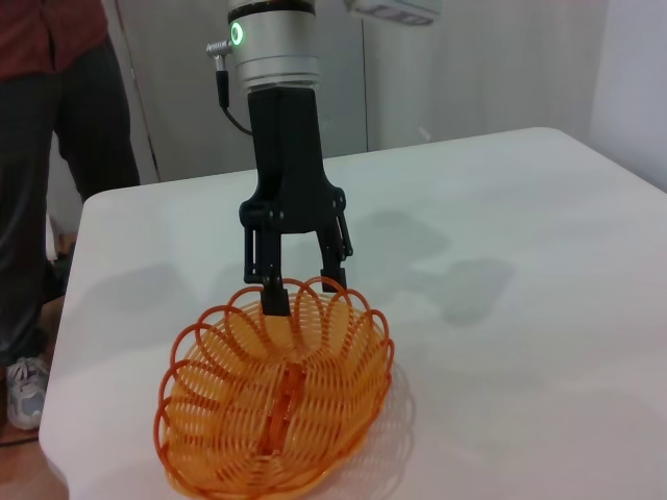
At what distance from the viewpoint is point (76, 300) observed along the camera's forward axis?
56.2 cm

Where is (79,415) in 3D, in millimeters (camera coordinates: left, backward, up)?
(182, -445, -114)

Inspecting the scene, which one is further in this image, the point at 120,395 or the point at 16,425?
the point at 16,425

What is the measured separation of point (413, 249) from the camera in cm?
59.9

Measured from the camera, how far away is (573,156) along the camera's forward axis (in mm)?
762

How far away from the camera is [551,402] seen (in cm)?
43.0

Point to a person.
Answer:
[92,115]

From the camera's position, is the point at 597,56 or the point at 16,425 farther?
the point at 16,425

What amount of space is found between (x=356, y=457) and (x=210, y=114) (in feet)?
6.242

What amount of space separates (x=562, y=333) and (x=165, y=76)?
186.8cm

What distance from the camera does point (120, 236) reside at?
2.144 ft

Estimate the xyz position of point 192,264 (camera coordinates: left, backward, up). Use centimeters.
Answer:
(14.1, -60.0, -1.2)

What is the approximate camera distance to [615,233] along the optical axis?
60.6cm

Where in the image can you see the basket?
[276,400]

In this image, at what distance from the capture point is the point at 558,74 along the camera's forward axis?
92.1 centimetres

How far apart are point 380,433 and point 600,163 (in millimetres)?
486

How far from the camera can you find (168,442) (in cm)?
39.6

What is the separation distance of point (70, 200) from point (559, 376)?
6.867ft

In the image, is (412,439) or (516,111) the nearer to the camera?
(412,439)
